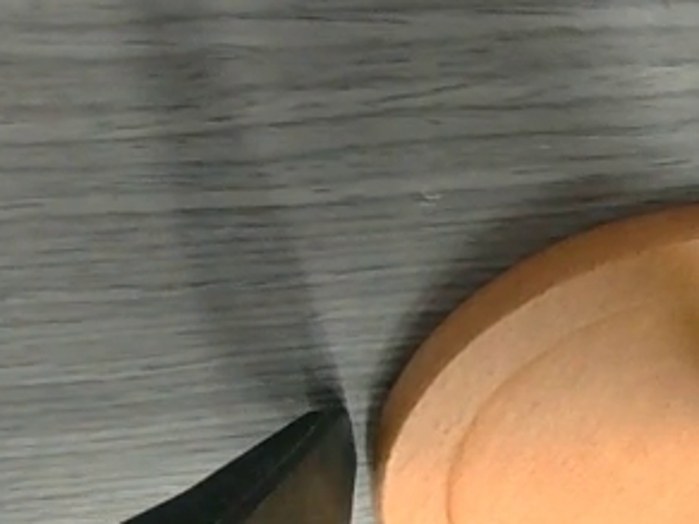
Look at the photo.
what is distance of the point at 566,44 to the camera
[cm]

Looks like 11.9 centimeters.

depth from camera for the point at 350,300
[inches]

The depth is 5.5 inches.

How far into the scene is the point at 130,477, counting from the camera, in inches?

The camera is 6.1 inches from the point at 130,477.

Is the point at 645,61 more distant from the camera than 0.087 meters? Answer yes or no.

yes

